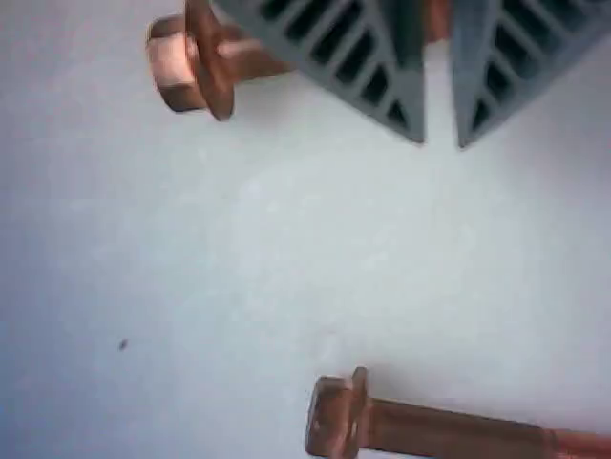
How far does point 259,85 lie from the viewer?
0.203 metres

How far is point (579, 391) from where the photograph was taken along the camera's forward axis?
0.174 meters

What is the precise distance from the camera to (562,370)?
0.177m

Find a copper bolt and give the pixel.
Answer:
(196,57)
